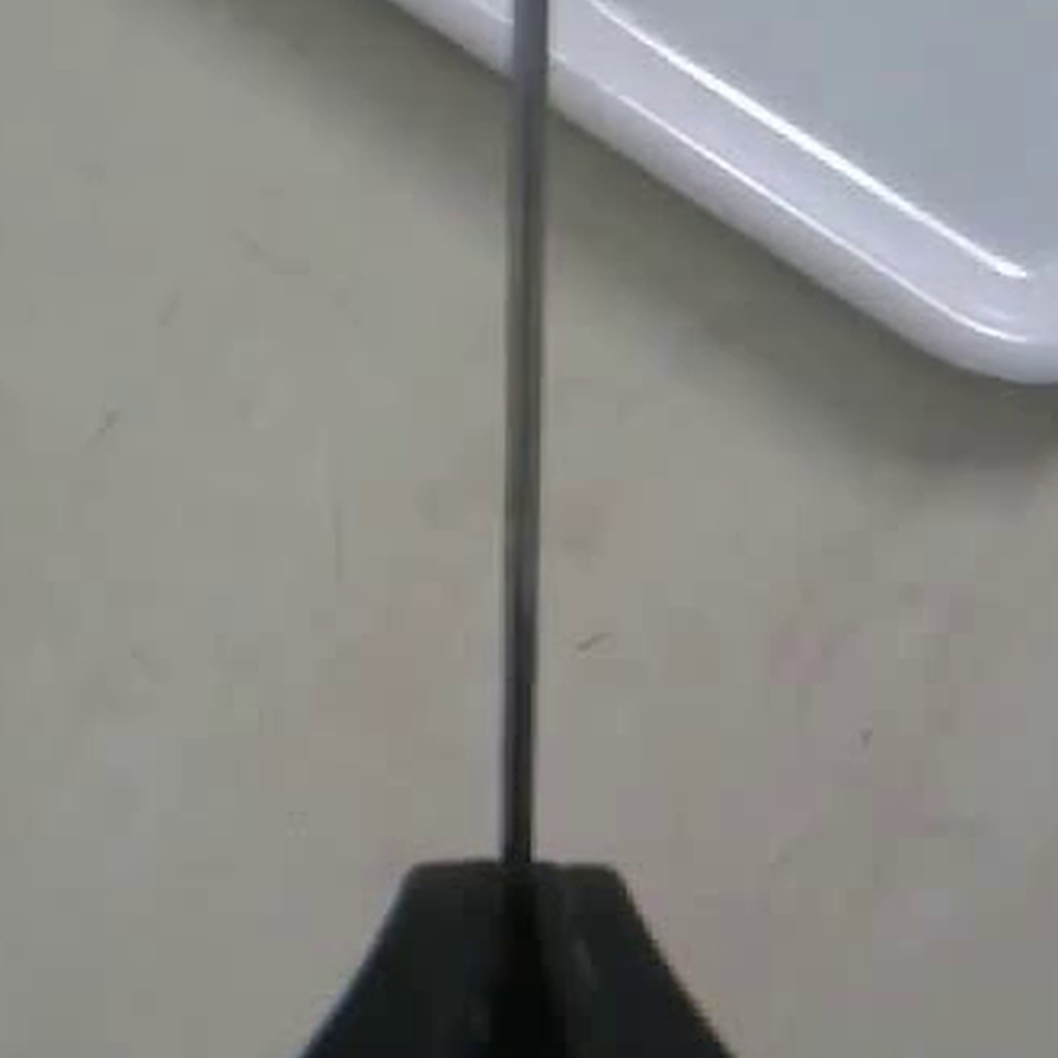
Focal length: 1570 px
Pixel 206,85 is 0.00 m above the table.
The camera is 0.24 m above the table.
